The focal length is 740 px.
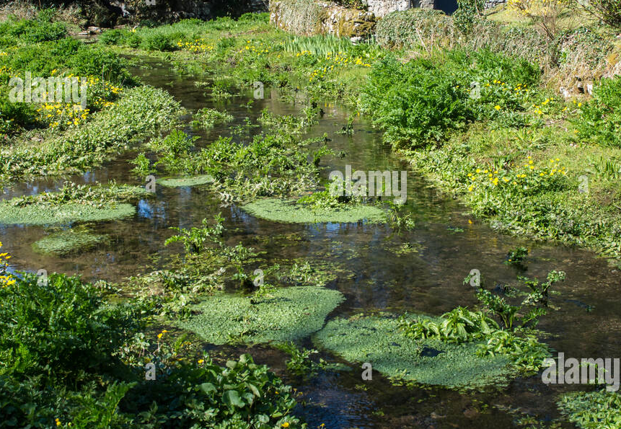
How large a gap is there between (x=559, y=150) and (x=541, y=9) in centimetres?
1021

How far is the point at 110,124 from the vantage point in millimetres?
18734

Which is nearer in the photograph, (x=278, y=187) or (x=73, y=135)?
(x=278, y=187)

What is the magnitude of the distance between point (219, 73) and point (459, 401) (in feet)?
79.3

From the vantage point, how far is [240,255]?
413 inches

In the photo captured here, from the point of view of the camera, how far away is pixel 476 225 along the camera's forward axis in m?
11.8

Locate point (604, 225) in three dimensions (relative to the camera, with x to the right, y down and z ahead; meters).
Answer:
(4.41, 0.16, 10.80)

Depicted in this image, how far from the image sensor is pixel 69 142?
16.9 m

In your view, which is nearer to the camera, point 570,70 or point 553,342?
point 553,342

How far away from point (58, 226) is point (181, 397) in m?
6.58

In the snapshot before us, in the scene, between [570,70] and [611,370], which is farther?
[570,70]

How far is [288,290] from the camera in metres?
9.36

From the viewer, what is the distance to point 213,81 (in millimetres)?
27766

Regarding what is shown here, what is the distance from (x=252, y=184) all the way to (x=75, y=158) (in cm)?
441

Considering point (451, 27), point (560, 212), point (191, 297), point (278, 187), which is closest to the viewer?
point (191, 297)

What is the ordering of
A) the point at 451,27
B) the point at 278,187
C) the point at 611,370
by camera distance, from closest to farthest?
1. the point at 611,370
2. the point at 278,187
3. the point at 451,27

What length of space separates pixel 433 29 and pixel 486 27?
9.53ft

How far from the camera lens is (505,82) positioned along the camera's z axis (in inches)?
671

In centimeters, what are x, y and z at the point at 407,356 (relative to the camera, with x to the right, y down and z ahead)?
(102, 148, 764)

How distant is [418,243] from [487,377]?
4.07m

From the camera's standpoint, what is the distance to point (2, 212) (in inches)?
498

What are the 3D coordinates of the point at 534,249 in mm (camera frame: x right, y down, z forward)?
(3296, 520, 10640)

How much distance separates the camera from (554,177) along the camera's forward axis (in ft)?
39.7
